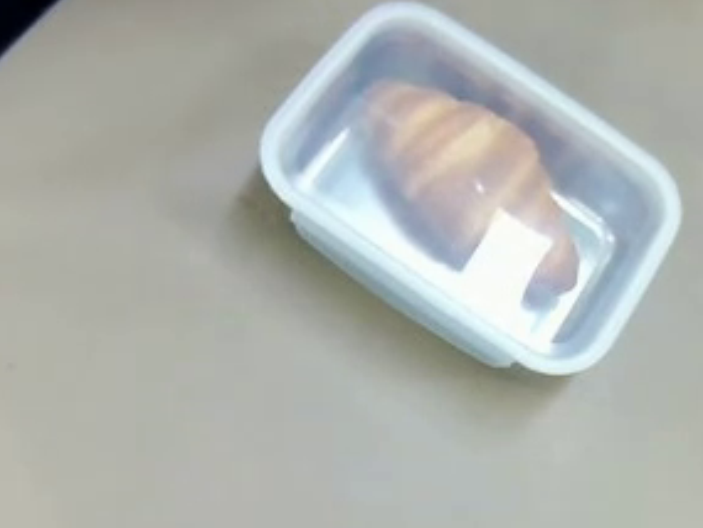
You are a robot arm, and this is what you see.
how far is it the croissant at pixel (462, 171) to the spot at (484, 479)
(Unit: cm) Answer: approx. 15.5 centimeters
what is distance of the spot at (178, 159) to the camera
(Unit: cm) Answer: approx. 47.8 centimeters
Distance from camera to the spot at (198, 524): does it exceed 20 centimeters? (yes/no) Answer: yes
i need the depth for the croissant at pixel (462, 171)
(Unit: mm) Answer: approx. 445 millimeters
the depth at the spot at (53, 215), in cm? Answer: approx. 45.9 centimeters
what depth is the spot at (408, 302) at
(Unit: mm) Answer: approx. 448 millimeters
